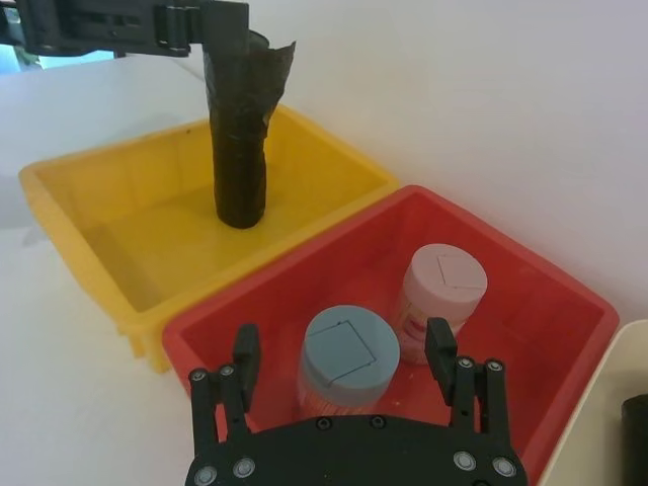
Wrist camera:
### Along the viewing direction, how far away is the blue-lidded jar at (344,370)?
About 19.4 centimetres

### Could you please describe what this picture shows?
A black gripper is over a red bin with two lidded jars in it, next to a yellow bin with a black, wrapped cylindrical object above it, against a pale wall.

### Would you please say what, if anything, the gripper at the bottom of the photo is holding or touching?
Nothing that can clearly be seen; its fingers are open.

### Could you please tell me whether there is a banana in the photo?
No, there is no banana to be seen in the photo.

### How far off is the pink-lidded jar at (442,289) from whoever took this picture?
About 24.4 centimetres

